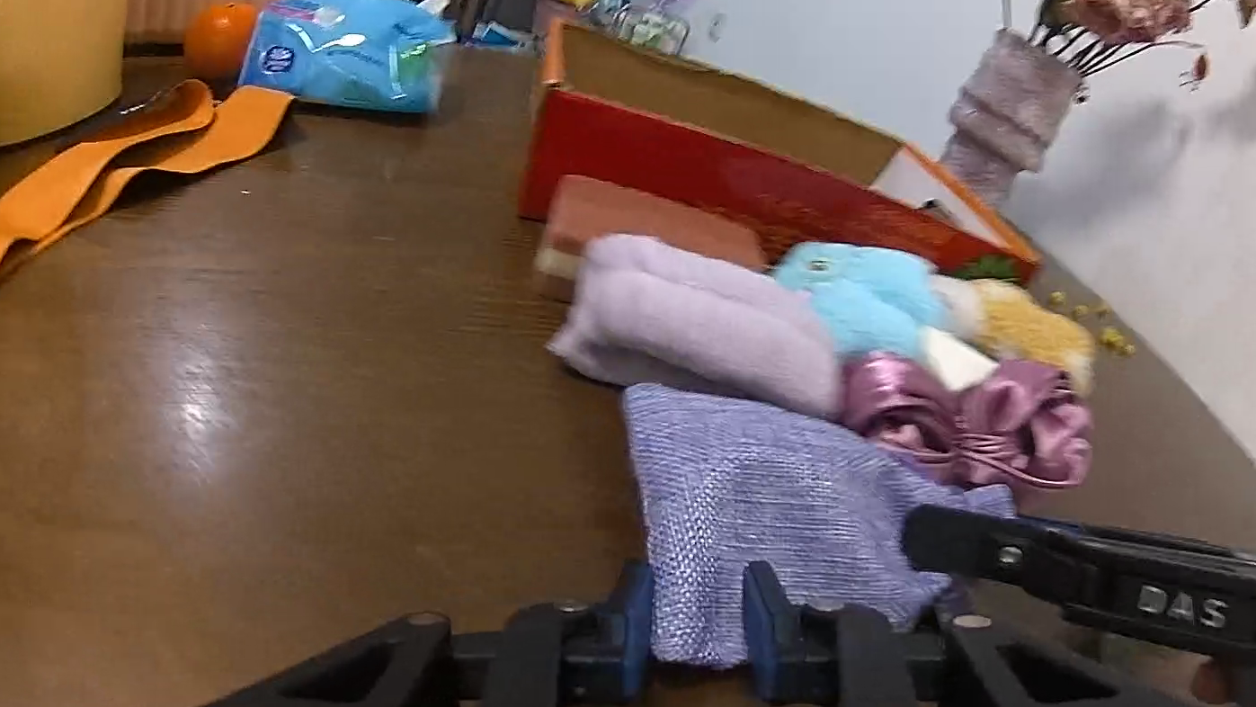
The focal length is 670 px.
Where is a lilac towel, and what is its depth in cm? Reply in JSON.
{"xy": [656, 311], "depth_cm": 21.8}
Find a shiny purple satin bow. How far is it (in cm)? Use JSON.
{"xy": [1020, 429], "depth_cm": 25.0}
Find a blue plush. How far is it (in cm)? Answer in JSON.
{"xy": [876, 299], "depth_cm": 28.8}
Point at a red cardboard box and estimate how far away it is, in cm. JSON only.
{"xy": [676, 129], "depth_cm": 28.5}
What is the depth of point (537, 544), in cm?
17.8
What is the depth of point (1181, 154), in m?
0.67
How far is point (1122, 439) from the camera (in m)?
0.42
